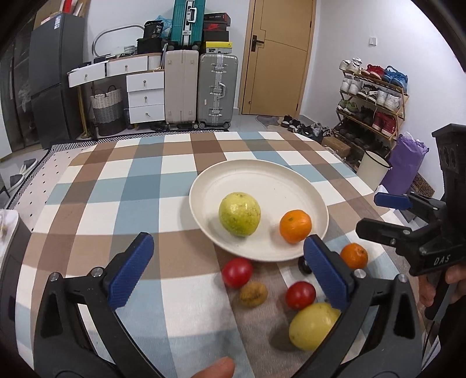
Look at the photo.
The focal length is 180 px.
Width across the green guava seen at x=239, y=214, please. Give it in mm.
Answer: The green guava seen at x=239, y=214 is approximately 58 mm in width.
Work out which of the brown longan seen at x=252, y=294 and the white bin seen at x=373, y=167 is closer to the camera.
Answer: Looking at the brown longan seen at x=252, y=294 and the white bin seen at x=373, y=167, what sits nearer the lens is the brown longan.
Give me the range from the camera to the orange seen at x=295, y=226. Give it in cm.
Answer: Looking through the camera, the orange seen at x=295, y=226 is about 23.4 cm away.
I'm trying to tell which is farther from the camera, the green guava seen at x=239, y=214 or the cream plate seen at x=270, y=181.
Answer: From the camera's viewpoint, the farther of the green guava seen at x=239, y=214 and the cream plate seen at x=270, y=181 is the cream plate.
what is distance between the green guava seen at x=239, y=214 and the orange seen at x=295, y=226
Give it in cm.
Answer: The segment joining the green guava seen at x=239, y=214 and the orange seen at x=295, y=226 has a length of 8.3 cm.
